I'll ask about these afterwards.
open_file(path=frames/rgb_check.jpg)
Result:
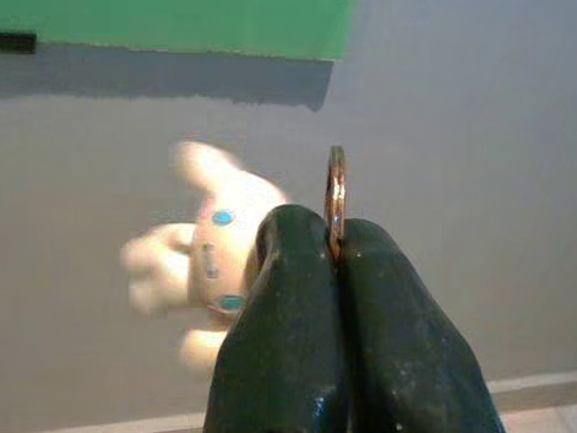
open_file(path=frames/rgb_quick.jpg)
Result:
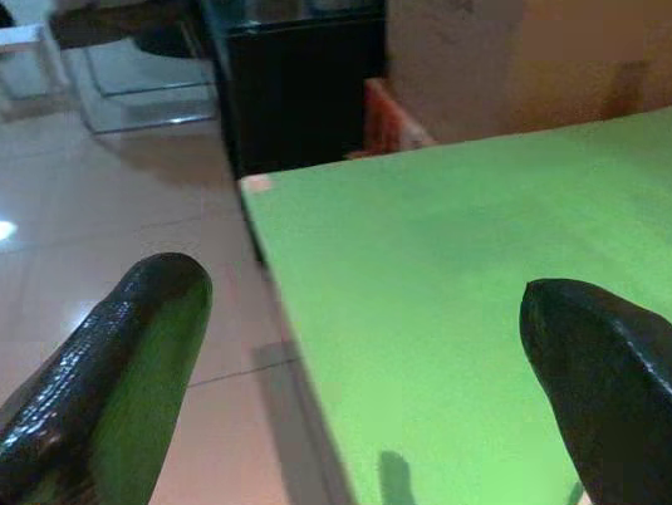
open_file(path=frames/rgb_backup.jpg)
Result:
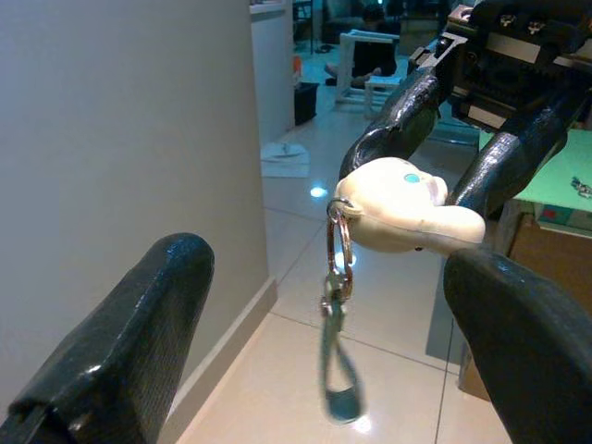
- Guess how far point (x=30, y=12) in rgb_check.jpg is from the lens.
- 12.4 in.
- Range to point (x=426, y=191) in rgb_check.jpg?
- 20.3 in.
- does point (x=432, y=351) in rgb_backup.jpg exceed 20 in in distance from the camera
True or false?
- True.
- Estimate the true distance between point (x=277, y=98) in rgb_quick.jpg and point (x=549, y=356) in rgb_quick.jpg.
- 33.5 in.
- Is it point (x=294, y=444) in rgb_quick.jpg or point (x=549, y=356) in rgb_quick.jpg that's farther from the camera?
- Point (x=294, y=444) in rgb_quick.jpg.
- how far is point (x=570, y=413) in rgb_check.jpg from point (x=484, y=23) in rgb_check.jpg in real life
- 33.2 in.
